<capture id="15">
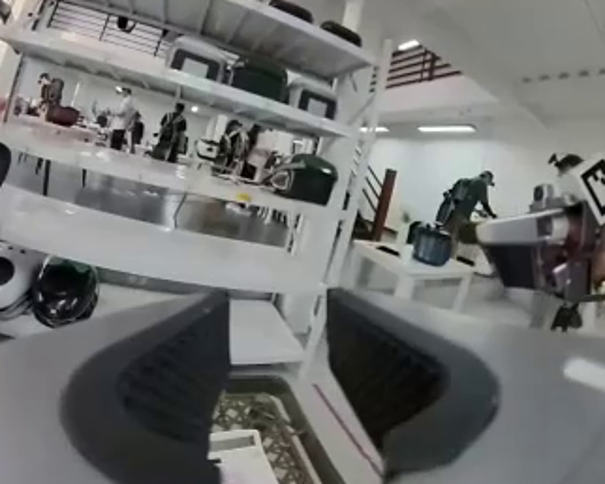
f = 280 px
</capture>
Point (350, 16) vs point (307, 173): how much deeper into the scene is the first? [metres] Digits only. 0.29
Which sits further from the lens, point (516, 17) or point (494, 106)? point (494, 106)
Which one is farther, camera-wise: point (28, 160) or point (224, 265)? point (28, 160)
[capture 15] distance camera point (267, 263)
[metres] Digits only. 1.66
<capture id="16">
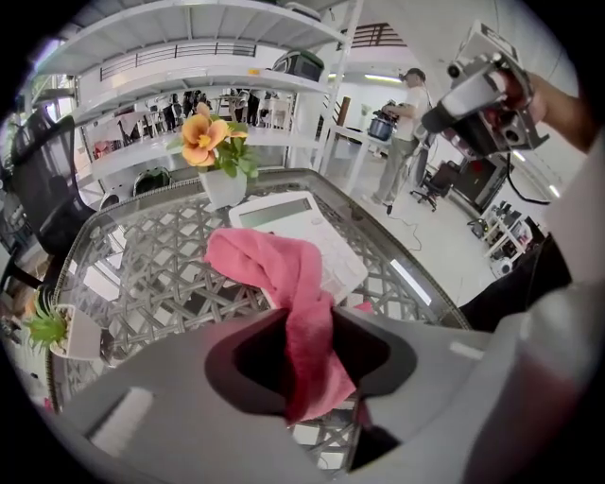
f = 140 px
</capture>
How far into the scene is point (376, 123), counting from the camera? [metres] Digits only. 1.16
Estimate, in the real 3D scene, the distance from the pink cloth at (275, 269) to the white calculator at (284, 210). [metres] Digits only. 0.09
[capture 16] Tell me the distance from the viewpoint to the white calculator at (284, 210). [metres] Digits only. 0.18
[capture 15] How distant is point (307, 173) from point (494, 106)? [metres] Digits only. 3.49
